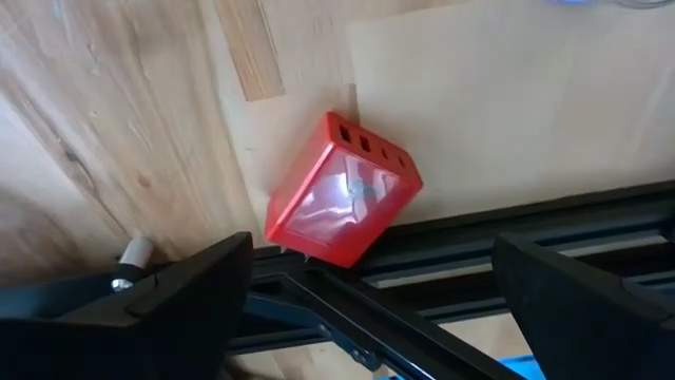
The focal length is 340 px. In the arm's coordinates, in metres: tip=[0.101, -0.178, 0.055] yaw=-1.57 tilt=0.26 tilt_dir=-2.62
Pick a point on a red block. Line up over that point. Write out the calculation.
Red block: pixel (343, 190)
Spot straight below the gripper: (354, 197)
Error right in the image ≈ -0.005 m
Error up in the image ≈ 0.004 m
Image right, in the arm's axes = (cos(yaw), sin(yaw)) = (cos(-1.57), sin(-1.57)) = (0.001, -1.000)
Image up, in the arm's axes = (-sin(yaw), cos(yaw)) = (1.000, 0.001)
Move = error right × image right + error up × image up = -0.005 × (0.001, -1.000) + 0.004 × (1.000, 0.001) = (0.004, 0.005) m
Target = tip + move = (0.101, -0.178) + (0.004, 0.005) = (0.105, -0.173) m
Length of the move = √(0.004² + 0.005²) = 0.006 m
Already lined up (within 0.02 m)? 0.006 < 0.02, so yes
